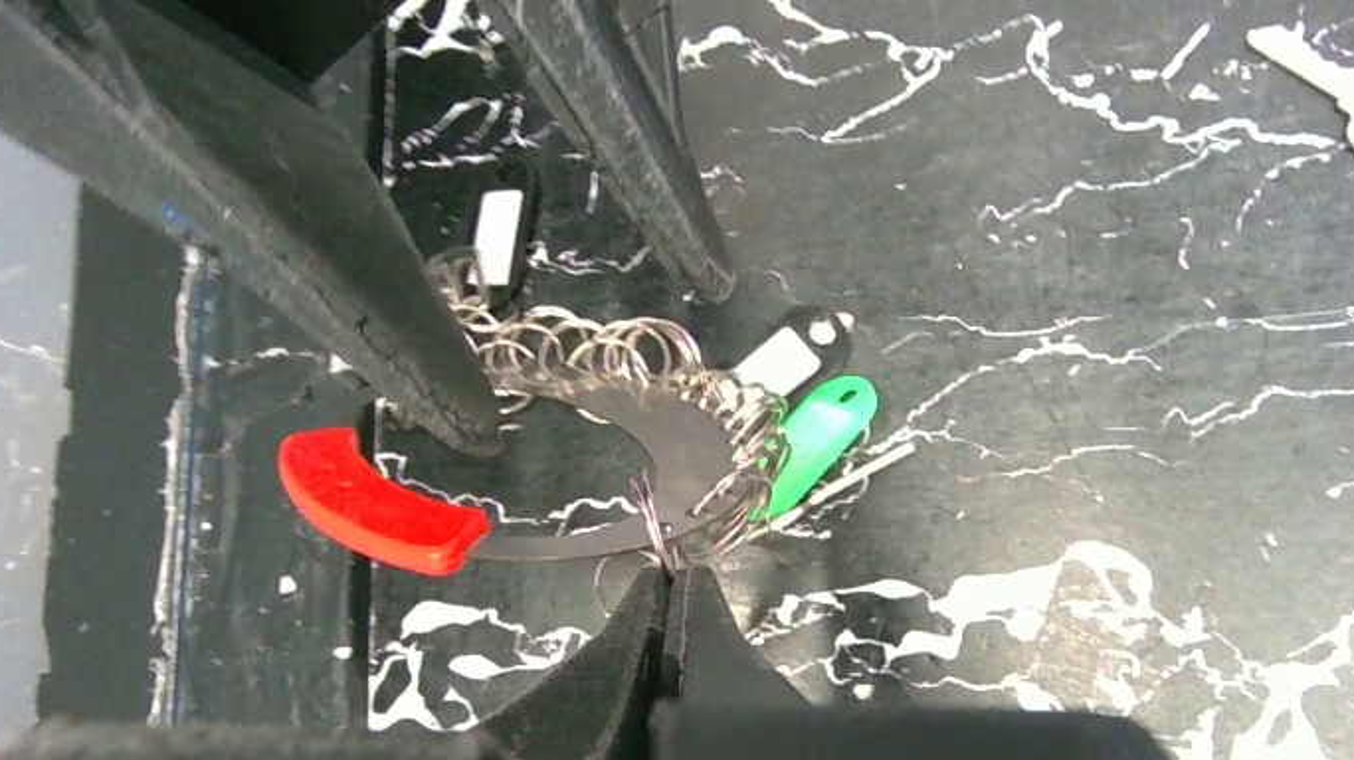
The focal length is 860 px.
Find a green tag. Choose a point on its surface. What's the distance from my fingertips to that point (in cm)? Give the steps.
Where the fingertips would meet: at (672, 585), depth ≈ 14.9 cm
Green tag: at (824, 426), depth ≈ 22.3 cm
Forward = object depth − fingertip depth = 22.3 − 14.9 = 7.4 cm
Right of the fingertips ≈ 3.5 cm
Down from the fingertips ≈ -3.2 cm
Straight-line distance = √(forward² + right² + down²) = √(7.4² + 3.5² + (-3.2)²) = 8.8 cm
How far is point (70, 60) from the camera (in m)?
0.096
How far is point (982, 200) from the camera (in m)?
0.229
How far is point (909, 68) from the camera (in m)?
0.239
